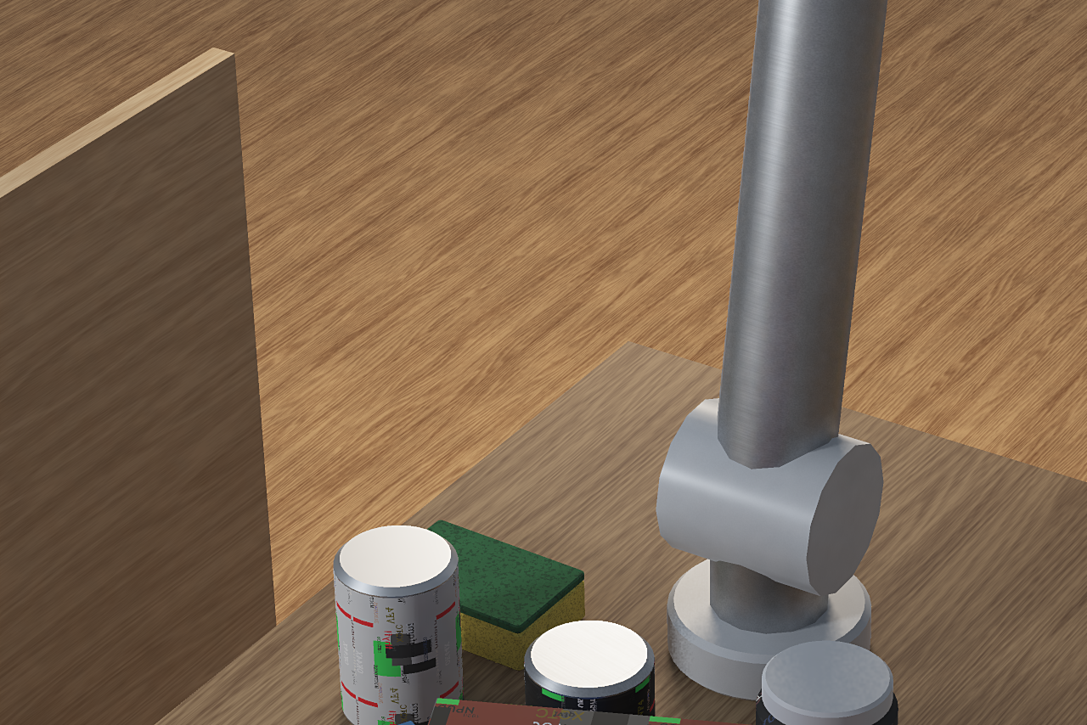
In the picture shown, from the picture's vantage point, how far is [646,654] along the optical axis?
2079mm

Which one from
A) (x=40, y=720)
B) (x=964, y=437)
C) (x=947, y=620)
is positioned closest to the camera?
(x=947, y=620)

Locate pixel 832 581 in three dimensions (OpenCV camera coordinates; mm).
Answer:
(173, 132, 2201)

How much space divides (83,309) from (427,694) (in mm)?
574

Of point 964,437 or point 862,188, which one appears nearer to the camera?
point 862,188

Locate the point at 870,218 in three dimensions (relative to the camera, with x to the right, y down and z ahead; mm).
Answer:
(394, -173, 4419)

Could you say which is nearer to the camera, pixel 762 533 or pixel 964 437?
pixel 762 533

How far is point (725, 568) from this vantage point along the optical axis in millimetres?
2217

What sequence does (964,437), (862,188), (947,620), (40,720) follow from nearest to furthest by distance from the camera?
1. (862,188)
2. (947,620)
3. (40,720)
4. (964,437)

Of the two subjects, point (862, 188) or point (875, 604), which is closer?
point (862, 188)

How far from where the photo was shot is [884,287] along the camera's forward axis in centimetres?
427.4

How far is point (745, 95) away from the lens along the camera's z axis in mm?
4712

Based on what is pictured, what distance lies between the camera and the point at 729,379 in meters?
2.173

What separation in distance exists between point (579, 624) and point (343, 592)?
0.149 m

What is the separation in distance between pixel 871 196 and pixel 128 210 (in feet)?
6.394

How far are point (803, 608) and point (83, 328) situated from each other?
66.7cm

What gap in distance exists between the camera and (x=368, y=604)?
2148 mm

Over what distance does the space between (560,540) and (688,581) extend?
0.134 metres

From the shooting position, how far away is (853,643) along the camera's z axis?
2.226m

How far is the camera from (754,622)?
2.223m

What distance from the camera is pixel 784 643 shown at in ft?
7.267

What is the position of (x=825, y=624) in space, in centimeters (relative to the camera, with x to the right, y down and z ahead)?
(17.1, 15.9, 223.2)

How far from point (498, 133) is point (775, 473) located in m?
2.500
